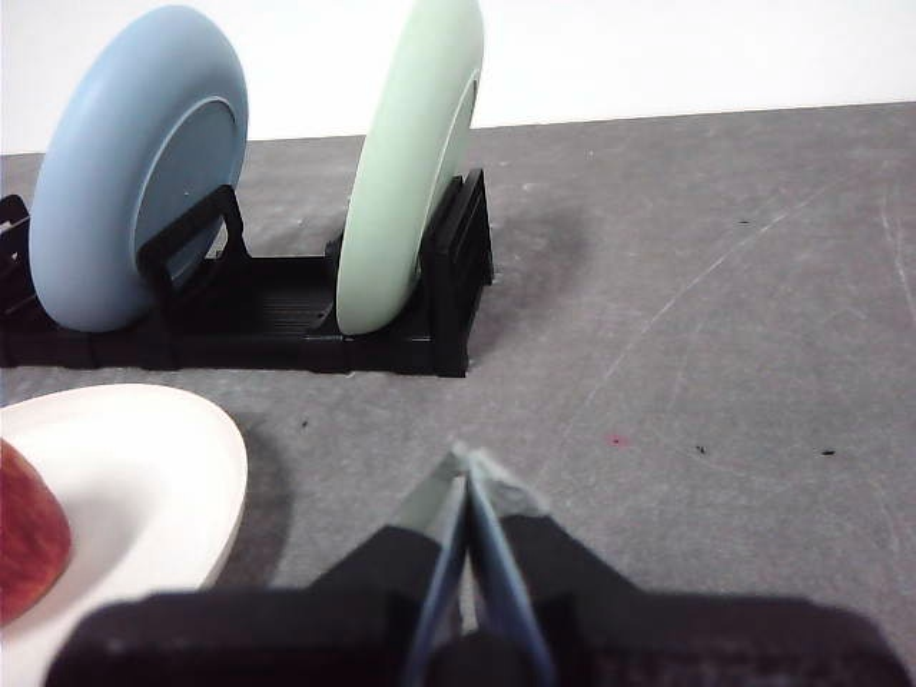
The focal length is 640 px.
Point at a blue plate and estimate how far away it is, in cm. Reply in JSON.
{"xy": [136, 159], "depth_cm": 31.6}
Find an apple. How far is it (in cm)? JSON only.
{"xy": [29, 531], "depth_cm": 23.9}
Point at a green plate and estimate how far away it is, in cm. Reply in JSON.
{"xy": [408, 163], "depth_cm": 27.2}
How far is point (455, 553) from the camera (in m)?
0.11
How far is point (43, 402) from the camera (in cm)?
33.2
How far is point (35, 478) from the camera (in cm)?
25.3
